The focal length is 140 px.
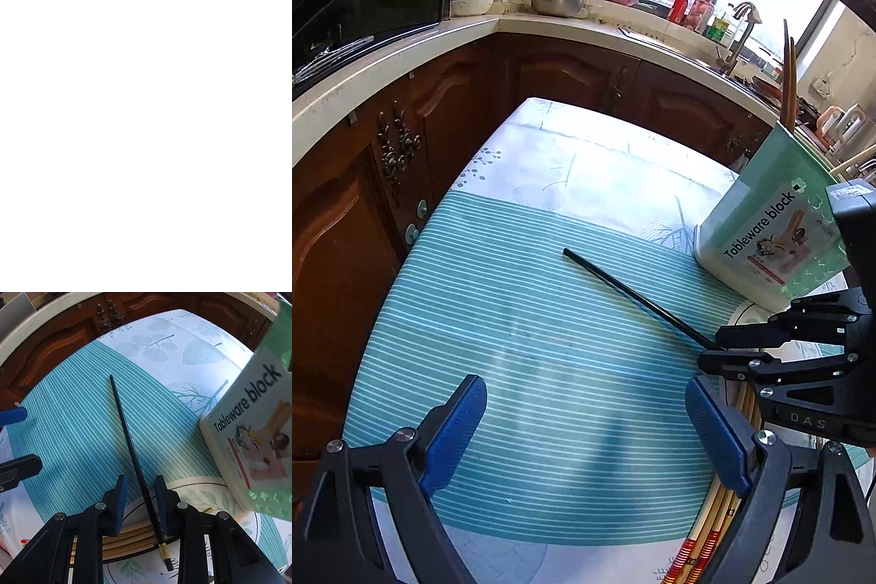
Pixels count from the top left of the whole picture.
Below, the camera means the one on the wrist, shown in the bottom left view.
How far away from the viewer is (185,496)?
0.390ft

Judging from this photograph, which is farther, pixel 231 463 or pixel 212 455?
pixel 212 455

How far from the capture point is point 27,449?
0.138 meters

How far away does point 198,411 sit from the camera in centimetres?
14.1

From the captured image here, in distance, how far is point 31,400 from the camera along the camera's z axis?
6.27 inches

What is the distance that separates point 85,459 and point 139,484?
62 mm

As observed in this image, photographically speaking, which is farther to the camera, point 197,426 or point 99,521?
point 197,426

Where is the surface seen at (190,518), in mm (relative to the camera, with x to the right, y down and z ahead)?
(24, 42, 61)

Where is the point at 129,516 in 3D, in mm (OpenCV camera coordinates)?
(-15, 75, 115)

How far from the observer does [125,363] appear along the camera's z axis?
16.3cm

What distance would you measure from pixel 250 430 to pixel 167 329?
0.224 meters

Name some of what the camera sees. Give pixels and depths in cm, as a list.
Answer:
- striped tablecloth [71, 426]: 14.2 cm
- black chopstick [131, 449]: 13.2 cm
- plate [219, 489]: 11.9 cm

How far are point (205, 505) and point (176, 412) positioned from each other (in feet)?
0.329

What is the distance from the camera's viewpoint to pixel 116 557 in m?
0.101

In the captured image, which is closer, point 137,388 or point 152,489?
point 152,489

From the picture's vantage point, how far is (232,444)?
0.286ft

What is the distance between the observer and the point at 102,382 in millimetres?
156

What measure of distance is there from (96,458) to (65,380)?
5.04 inches
